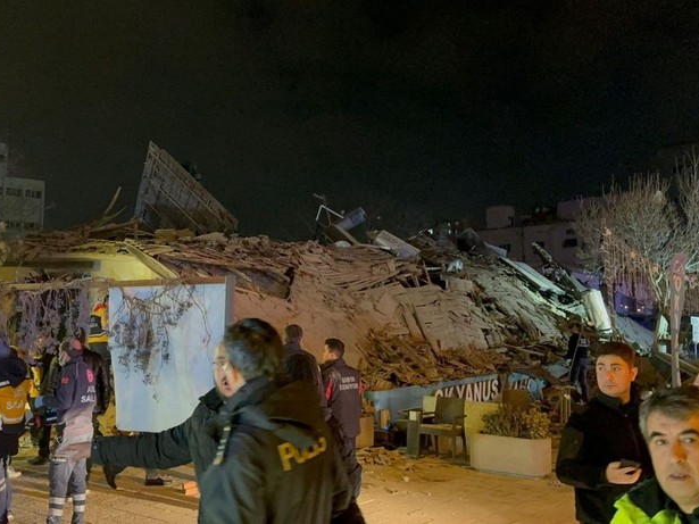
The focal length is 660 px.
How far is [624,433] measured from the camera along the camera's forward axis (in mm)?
3455

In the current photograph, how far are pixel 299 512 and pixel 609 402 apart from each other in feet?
6.25

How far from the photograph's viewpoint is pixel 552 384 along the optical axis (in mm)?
16889

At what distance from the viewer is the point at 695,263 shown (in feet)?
94.2

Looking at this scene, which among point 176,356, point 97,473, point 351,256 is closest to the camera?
point 176,356

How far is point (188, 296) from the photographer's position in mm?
7375

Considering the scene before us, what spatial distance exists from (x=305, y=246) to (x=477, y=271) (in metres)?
8.38

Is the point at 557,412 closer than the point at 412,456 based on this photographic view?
No

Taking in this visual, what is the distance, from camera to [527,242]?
49106 mm

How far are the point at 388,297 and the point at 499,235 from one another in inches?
1326

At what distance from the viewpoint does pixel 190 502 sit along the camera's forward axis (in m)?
7.68

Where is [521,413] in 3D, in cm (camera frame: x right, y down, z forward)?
(241, 213, 950)

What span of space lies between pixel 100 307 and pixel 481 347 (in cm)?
1335

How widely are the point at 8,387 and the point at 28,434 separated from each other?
6804 millimetres

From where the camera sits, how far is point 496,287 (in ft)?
80.4

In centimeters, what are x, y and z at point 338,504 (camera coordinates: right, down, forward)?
(-5, 111, 303)

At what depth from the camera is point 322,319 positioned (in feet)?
52.5

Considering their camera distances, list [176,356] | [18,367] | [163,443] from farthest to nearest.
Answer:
[176,356] > [18,367] > [163,443]

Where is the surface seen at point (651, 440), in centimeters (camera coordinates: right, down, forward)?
(93, 55, 211)

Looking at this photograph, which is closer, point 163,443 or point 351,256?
point 163,443

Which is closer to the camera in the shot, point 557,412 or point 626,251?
point 557,412

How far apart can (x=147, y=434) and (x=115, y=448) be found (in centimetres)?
18

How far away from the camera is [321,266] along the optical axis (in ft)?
60.6
